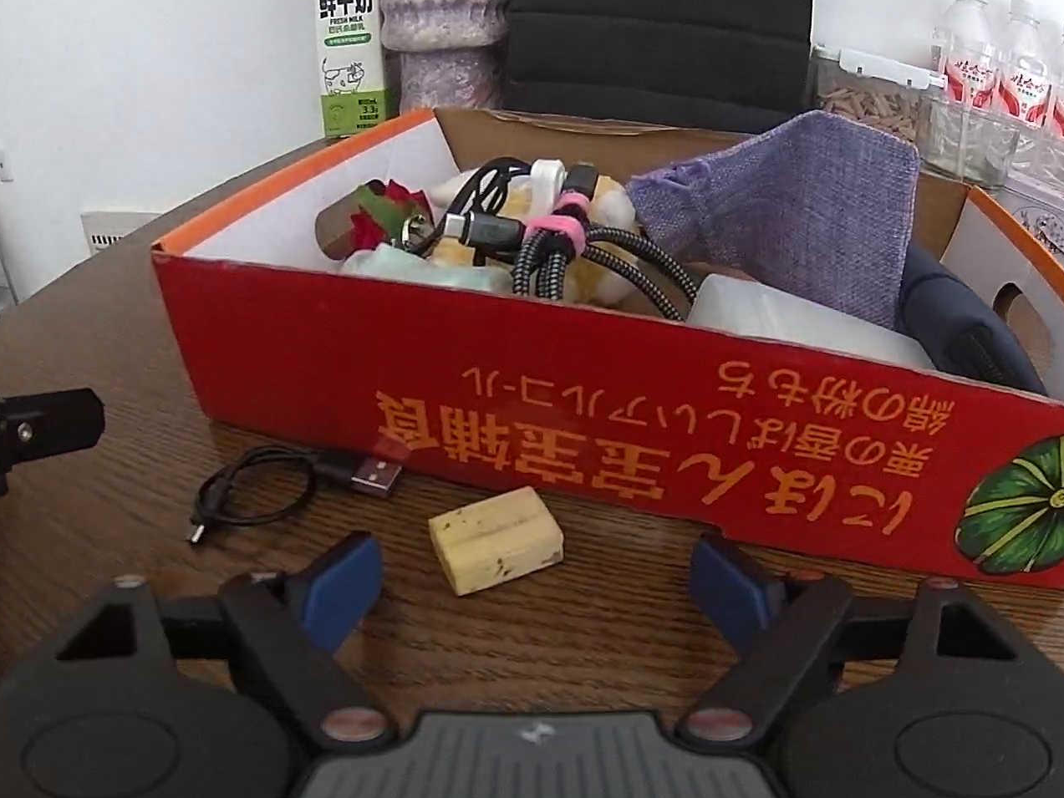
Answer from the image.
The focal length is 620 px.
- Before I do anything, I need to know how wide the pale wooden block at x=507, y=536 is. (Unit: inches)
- 1.3 inches
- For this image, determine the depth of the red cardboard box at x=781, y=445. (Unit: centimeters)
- 14.6 centimeters
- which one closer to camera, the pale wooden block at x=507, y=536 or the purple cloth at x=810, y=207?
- the pale wooden block
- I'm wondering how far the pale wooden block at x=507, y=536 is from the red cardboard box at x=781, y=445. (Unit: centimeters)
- 7.5 centimeters
